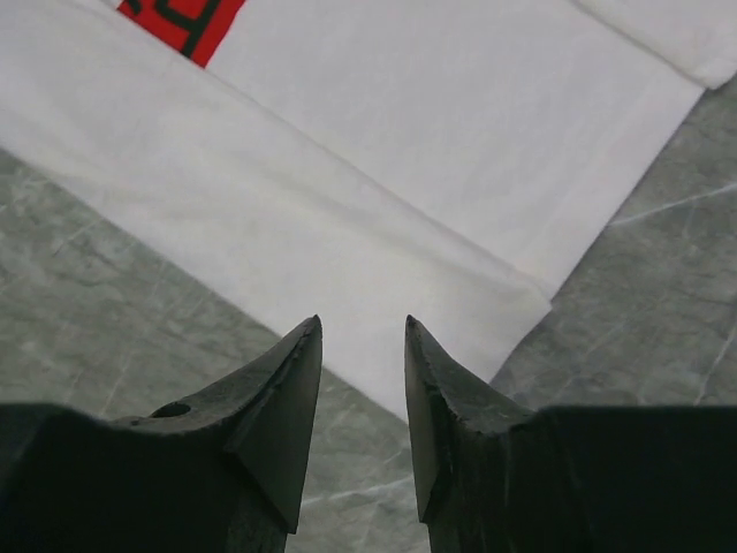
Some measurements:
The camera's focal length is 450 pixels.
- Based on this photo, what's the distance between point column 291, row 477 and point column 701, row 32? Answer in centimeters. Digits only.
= 27.2
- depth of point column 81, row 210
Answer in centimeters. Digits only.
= 25.3
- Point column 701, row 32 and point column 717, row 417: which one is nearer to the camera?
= point column 717, row 417
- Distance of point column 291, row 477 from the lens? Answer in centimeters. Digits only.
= 10.5
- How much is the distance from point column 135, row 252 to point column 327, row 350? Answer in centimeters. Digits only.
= 12.2
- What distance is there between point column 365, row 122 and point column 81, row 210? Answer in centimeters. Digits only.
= 16.7
